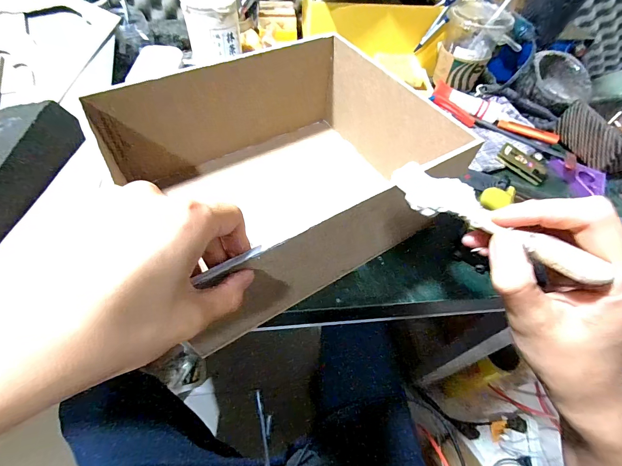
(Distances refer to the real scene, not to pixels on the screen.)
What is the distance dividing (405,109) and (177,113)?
0.258 meters

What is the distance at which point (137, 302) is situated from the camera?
0.414ft

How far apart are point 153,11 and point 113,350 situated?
0.695 metres

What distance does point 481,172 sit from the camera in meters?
0.434

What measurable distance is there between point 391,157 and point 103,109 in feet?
1.021

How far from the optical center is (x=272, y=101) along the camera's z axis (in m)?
0.432

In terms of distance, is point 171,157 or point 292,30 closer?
point 171,157

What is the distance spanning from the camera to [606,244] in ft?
0.519

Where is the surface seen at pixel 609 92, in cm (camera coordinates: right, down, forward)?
(71.3, -33.7, 75.0)

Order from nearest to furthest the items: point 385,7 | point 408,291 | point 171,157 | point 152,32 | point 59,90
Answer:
point 408,291, point 171,157, point 59,90, point 385,7, point 152,32

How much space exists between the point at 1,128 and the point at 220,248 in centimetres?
30.8

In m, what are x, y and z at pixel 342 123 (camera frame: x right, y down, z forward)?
(0.044, -0.152, 0.438)

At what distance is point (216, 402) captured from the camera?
0.911m

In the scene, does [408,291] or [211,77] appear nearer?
[408,291]

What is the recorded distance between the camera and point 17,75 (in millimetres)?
437

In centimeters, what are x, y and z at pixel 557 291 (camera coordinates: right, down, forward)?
(14.1, 3.3, 18.0)

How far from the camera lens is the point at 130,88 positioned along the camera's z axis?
323 mm

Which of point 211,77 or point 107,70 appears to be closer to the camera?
point 211,77

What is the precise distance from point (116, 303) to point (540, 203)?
0.704 ft

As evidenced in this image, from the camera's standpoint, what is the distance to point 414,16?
0.508m

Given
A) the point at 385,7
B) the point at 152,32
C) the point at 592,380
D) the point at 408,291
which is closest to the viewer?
the point at 592,380

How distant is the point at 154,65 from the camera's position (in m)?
0.497

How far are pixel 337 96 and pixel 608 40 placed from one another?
77.6 centimetres
